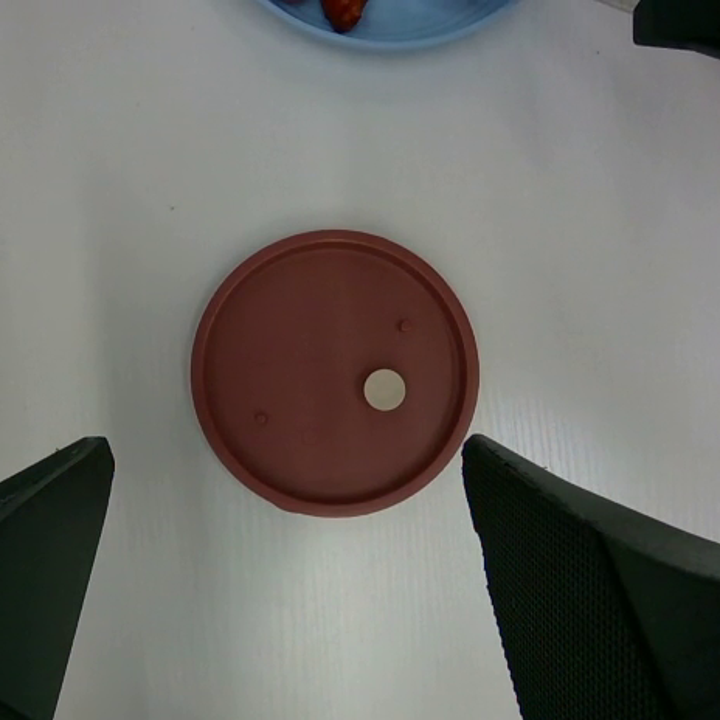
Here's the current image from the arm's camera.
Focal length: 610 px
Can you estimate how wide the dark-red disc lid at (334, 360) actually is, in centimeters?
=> 14.4cm
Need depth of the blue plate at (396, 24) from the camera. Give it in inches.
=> 12.6in
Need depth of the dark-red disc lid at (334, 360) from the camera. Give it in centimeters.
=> 31.3cm
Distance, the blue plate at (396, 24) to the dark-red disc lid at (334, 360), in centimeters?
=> 18.2cm
